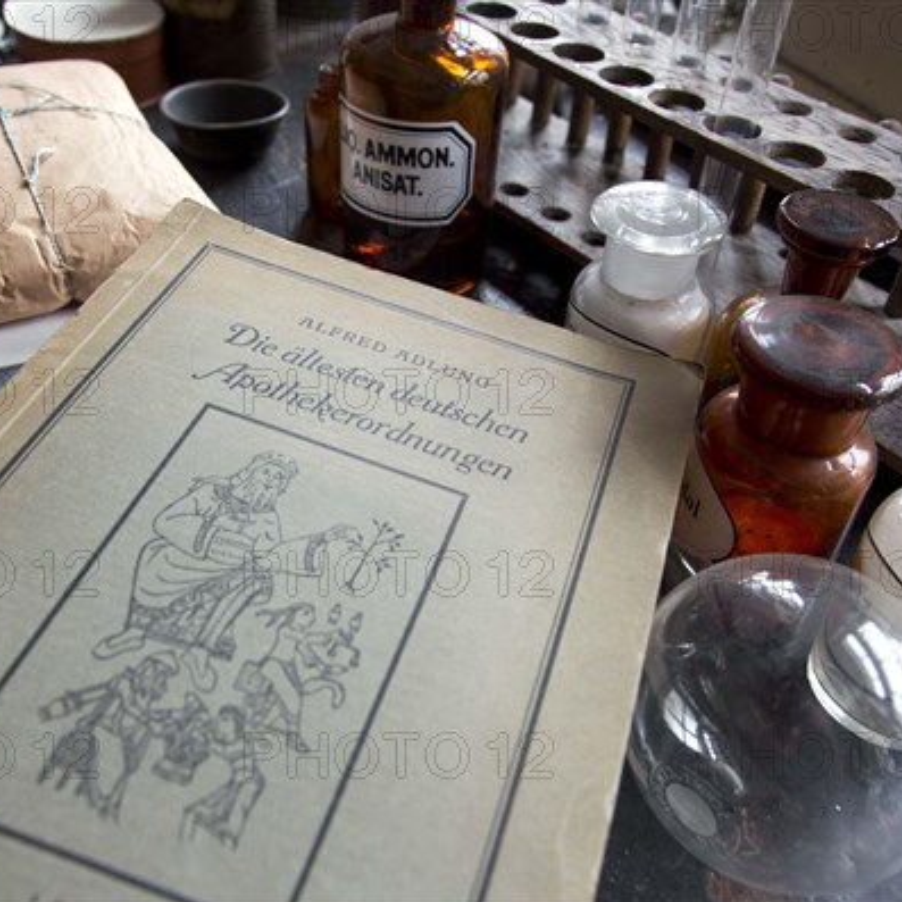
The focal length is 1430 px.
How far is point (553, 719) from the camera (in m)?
0.458
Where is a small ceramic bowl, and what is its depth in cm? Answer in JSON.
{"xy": [226, 119], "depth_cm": 81.1}
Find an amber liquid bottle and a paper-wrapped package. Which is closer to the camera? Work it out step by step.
Amber liquid bottle: pixel (789, 432), depth ≈ 50.5 cm
Paper-wrapped package: pixel (17, 185), depth ≈ 67.6 cm
Depths: 50.5 < 67.6
Closer: amber liquid bottle
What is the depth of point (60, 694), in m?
0.451
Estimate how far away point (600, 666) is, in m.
0.470
